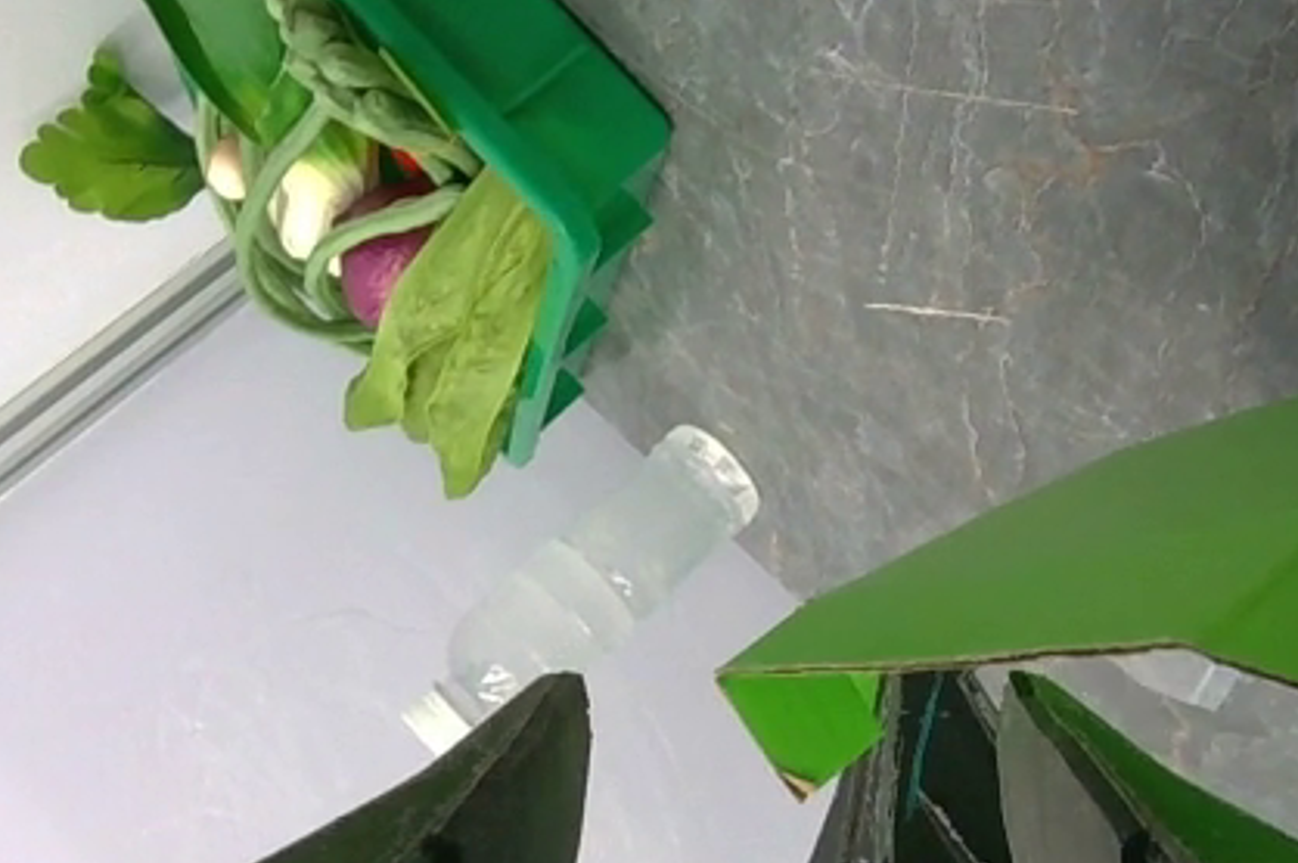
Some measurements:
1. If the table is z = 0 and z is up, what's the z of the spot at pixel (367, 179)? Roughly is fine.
2 inches
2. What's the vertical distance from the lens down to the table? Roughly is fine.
8 inches
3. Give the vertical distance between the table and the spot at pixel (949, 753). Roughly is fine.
5 inches
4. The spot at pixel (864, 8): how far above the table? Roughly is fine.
0 inches
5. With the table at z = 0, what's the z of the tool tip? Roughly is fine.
6 inches
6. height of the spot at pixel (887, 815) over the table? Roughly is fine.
6 inches
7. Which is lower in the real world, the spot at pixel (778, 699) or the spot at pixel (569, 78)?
The spot at pixel (569, 78)
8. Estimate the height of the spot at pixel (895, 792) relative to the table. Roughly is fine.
6 inches
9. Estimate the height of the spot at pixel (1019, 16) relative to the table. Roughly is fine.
0 inches
